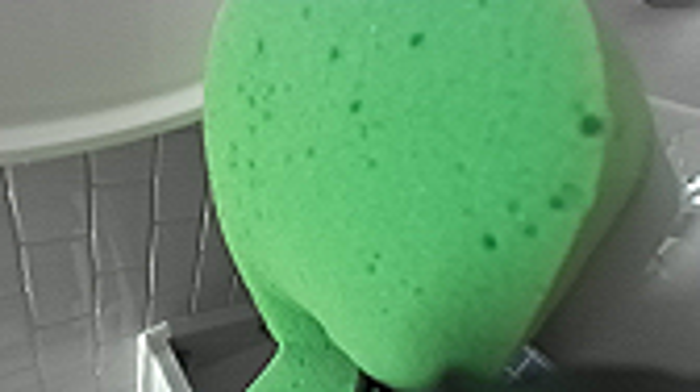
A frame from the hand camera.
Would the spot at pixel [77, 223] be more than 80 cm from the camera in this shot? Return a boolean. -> false
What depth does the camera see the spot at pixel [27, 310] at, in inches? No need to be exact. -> 21 in
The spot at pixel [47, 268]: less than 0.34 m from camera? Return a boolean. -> false
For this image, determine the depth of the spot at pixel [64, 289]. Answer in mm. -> 545 mm
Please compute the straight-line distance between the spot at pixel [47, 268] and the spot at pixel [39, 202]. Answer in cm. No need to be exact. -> 11 cm
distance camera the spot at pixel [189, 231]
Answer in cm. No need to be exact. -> 62 cm
